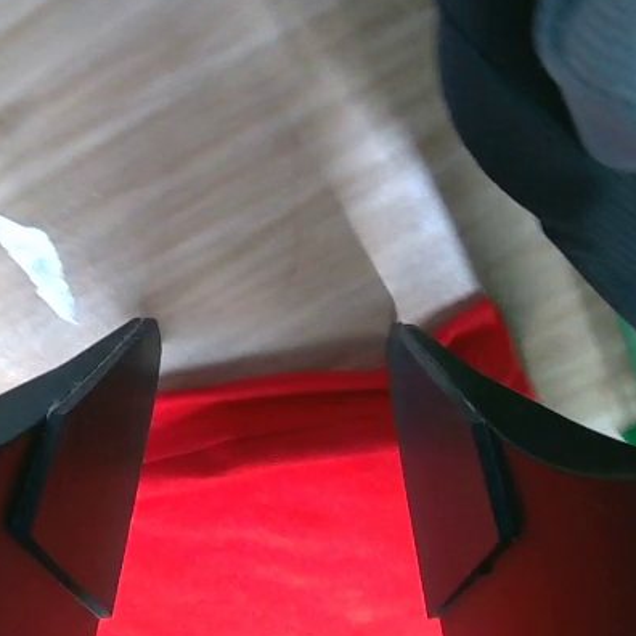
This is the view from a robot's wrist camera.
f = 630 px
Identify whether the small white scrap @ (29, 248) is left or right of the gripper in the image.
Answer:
left
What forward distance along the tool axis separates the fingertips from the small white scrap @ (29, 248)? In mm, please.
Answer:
11
